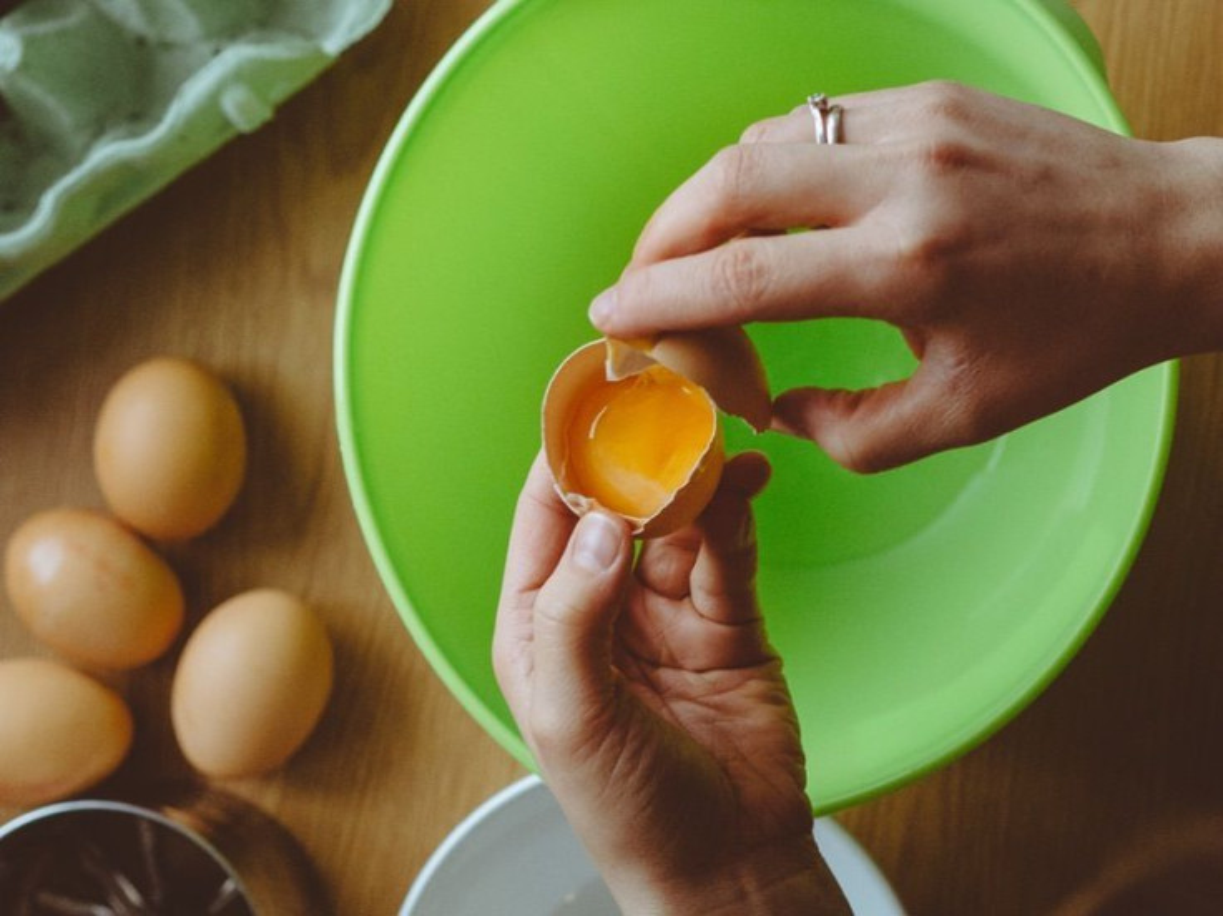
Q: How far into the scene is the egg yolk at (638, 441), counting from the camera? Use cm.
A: 45.8 centimeters or so.
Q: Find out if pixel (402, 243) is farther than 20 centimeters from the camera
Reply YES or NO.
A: YES
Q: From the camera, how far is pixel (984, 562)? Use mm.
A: It's 504 millimeters away.
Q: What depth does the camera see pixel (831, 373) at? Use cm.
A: Roughly 55.3 centimeters.
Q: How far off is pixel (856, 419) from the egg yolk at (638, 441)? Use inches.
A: Estimated: 2.3 inches.
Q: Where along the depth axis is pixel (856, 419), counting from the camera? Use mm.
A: The depth is 423 millimeters.
